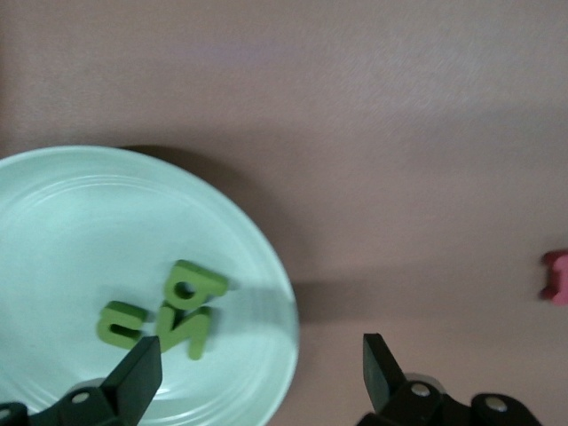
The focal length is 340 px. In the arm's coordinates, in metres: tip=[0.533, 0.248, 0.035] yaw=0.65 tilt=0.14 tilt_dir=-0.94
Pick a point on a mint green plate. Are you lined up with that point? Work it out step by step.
Mint green plate: pixel (98, 221)
Where the gripper would land: (265, 310)
Gap right in the image: about -0.088 m
Gap up in the image: about 0.052 m
Image right, in the arm's axes = (cos(yaw), sin(yaw)) = (cos(0.65), sin(0.65)) = (0.796, 0.605)
Image up, in the arm's axes = (-sin(yaw), cos(yaw)) = (-0.605, 0.796)
Move = gap right * image right + gap up * image up = -0.088 * (0.796, 0.605) + 0.052 * (-0.605, 0.796) = (-0.102, -0.012) m
New position = tip + move = (0.533, 0.248) + (-0.102, -0.012) = (0.431, 0.236) m
Distance to move = sqrt((-0.102)^2 + (-0.012)^2) = 0.103 m
Lined up (within 0.02 m)? 0.103 >= 0.02, so no
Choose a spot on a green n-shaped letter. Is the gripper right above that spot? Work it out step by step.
Green n-shaped letter: pixel (121, 321)
Where the gripper would land: (265, 310)
Gap right in the image: about -0.079 m
Gap up in the image: about -0.004 m
Image right, in the arm's axes = (cos(yaw), sin(yaw)) = (cos(0.65), sin(0.65)) = (0.796, 0.605)
Image up, in the arm's axes = (-sin(yaw), cos(yaw)) = (-0.605, 0.796)
Move = gap right * image right + gap up * image up = -0.079 * (0.796, 0.605) + (-0.004) * (-0.605, 0.796) = (-0.060, -0.051) m
New position = tip + move = (0.533, 0.248) + (-0.060, -0.051) = (0.473, 0.197) m
Distance to move = sqrt((-0.060)^2 + (-0.051)^2) = 0.079 m
Lined up (within 0.02 m)? 0.079 >= 0.02, so no
